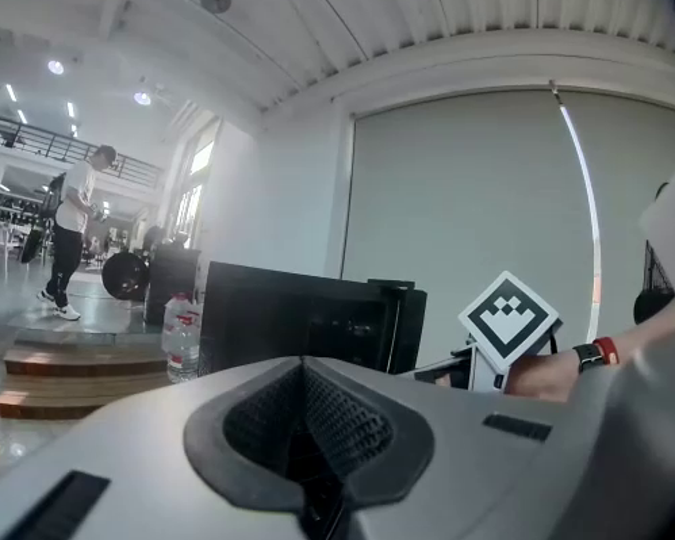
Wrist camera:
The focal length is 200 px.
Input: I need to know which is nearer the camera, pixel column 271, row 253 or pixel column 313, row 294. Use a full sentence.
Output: Checking pixel column 271, row 253 against pixel column 313, row 294, the one with less depth is pixel column 313, row 294.
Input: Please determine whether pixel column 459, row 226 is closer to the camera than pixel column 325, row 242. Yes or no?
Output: yes
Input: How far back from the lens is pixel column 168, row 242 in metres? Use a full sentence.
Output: From the viewpoint of this photo, pixel column 168, row 242 is 1.9 m away.
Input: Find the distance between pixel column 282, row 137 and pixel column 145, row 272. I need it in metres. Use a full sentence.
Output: The straight-line distance between pixel column 282, row 137 and pixel column 145, row 272 is 2.4 m.
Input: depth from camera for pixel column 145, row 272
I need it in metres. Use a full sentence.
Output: Along the camera's viewing axis, pixel column 145, row 272 is 1.9 m out.
